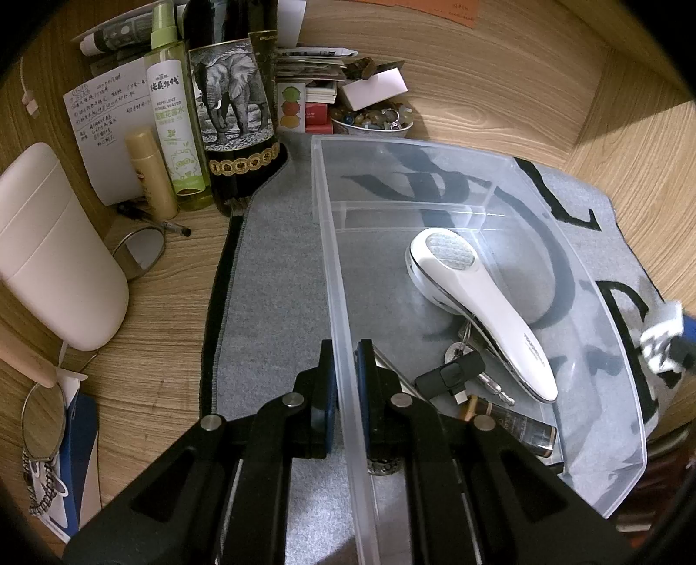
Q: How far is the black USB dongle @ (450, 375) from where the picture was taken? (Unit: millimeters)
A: Seen from the camera, the black USB dongle @ (450, 375) lies at a depth of 138 mm.
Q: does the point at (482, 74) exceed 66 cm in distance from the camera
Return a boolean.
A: False
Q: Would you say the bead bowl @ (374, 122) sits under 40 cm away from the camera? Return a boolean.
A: True
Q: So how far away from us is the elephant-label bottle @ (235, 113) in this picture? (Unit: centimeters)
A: Looking through the camera, the elephant-label bottle @ (235, 113) is about 14.7 cm away.
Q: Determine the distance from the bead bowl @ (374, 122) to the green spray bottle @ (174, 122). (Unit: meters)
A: The segment joining the bead bowl @ (374, 122) and the green spray bottle @ (174, 122) has a length of 0.207 m.
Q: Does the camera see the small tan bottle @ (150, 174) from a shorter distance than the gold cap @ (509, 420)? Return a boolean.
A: False
